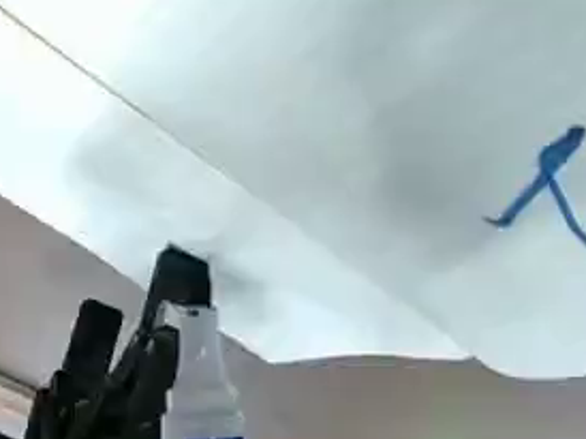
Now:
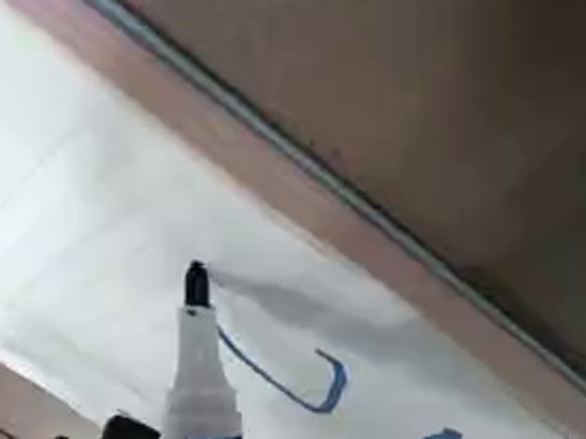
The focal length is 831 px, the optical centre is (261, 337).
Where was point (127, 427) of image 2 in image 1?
[176, 265]
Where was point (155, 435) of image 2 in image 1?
[202, 273]
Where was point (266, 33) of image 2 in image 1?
out of view
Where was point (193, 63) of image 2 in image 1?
out of view
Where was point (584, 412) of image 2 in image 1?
out of view
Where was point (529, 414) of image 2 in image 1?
out of view
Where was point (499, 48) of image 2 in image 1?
out of view
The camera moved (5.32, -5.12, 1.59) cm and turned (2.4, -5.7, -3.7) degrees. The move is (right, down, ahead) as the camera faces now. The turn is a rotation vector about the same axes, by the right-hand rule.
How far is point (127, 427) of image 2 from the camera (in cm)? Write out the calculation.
In image 1: (176, 265)
Lens distortion: small
With the camera's turn undone = (176, 265) rotated by (-2.4, 5.7, 3.7) degrees = (263, 298)
Shift in x = 263 - 127 = 136 px
Pixels from centre = 263 - 261 = 2 px
Depth = (focal length · move right - pixels from centre · move ahead) / shift = (831 · 5.32 - 2 · 1.59) / 136 = (4420.92 - 3.18) / 136 = 4417.74 / 136 = 32.5 cm
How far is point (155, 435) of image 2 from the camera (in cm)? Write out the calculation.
In image 1: (202, 273)
Lens distortion: small
With the camera's turn undone = (202, 273) rotated by (-2.4, 5.7, 3.7) degrees = (288, 307)
Shift in x = 288 - 155 = 133 px
Pixels from centre = 288 - 261 = 27 px
Depth = (focal length · move right - pixels from centre · move ahead) / shift = (831 · 5.32 - 27 · 1.59) / 133 = (4420.92 - 42.93) / 133 = 4377.99 / 133 = 32.9 cm
